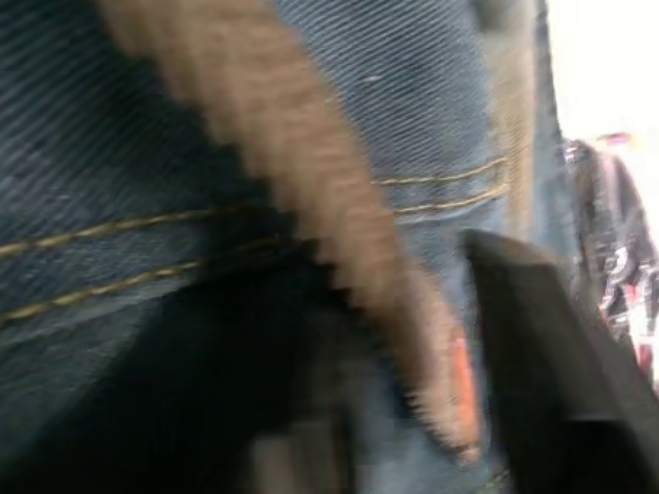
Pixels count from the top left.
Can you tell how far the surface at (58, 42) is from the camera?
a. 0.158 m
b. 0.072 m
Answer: b.
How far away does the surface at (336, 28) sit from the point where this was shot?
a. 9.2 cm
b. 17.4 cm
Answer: a.
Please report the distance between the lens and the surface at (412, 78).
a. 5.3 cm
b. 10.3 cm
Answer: b.
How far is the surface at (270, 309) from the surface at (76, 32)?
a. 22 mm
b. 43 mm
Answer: b.
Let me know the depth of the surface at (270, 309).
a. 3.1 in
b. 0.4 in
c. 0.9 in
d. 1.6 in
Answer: a.
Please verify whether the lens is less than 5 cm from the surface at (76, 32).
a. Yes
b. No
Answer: b.
